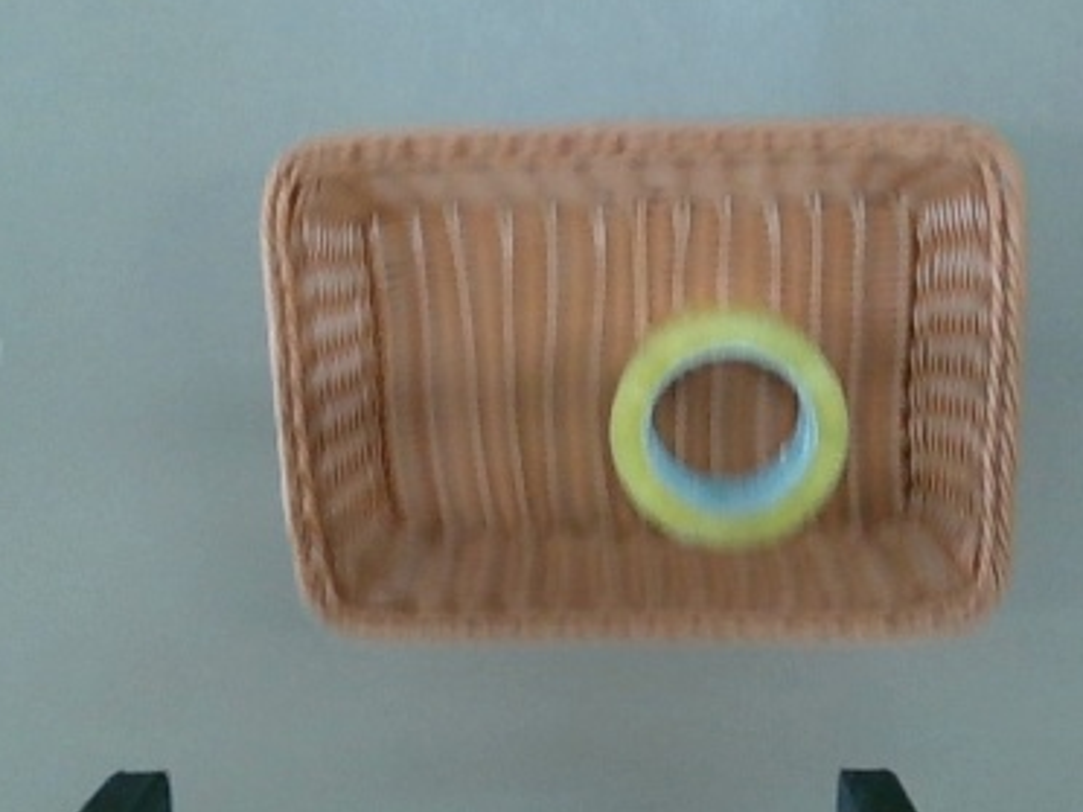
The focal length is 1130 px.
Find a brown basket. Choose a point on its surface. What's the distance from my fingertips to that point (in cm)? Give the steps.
Where the fingertips would meet: pixel (509, 797), depth ≈ 16.4 cm
Brown basket: pixel (464, 283), depth ≈ 57.1 cm
Ahead = object depth - fingertip depth = 57.1 - 16.4 = 40.7 cm
Right of the fingertips ≈ -4.8 cm
Down from the fingertips ≈ -10.6 cm
Total distance = sqrt(ahead^2 + right^2 + down^2) = sqrt(40.7^2 + (-4.8)^2 + (-10.6)^2) = 42.3 cm
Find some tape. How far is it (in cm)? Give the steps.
Position in the image: (708, 510)
Edges: (609, 440), (844, 418)
Size in pixels = sqrt((844 - 609)^2 + (440 - 418)^2) = 236 px
Physical size ≈ 10.9 cm
Depth = focal length * physical size / size in pixels = 1130 * 10.9 / 236 = 52.2 cm
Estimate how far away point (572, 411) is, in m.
0.584
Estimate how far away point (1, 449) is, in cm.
60.7
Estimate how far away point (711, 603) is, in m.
0.551
